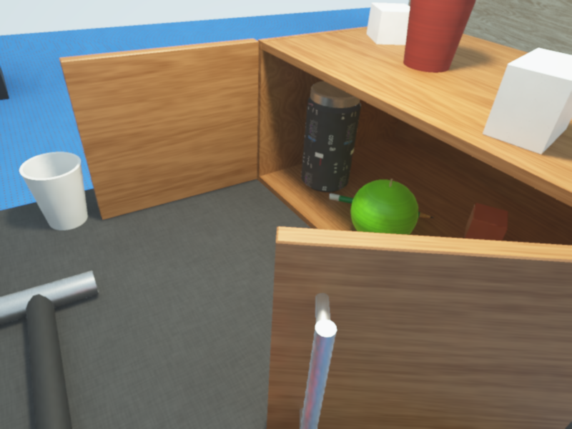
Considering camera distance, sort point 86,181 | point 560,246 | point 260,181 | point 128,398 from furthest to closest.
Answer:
point 86,181 > point 260,181 > point 128,398 > point 560,246

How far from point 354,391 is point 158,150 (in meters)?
0.39

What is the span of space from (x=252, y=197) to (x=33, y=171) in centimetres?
28.6

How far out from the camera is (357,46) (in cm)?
54.0

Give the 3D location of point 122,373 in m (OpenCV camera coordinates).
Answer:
(-0.151, 0.147, 0.386)

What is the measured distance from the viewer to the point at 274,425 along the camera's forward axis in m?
0.34

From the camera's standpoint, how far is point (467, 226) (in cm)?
56.3

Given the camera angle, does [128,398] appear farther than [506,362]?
Yes

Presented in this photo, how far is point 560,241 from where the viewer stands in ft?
1.85

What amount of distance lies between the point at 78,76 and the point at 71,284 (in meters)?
0.22

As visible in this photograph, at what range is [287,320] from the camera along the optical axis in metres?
0.26

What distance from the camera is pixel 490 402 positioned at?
30.8 centimetres

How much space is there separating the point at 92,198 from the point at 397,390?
1.610 ft

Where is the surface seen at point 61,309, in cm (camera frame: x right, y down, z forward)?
(-23.6, 10.1, 44.1)

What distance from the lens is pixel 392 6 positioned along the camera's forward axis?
1.831 ft

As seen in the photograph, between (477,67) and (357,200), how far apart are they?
0.21m

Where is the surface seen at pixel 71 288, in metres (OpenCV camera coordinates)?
(-0.223, 0.077, 0.435)

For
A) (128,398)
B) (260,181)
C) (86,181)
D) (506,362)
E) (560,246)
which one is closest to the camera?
(560,246)

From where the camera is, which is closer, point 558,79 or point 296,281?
point 296,281

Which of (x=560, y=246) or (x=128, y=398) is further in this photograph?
(x=128, y=398)

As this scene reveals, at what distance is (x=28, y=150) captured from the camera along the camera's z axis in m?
2.24

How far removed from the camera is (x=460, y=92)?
0.42m

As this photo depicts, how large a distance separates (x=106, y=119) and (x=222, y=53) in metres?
0.16
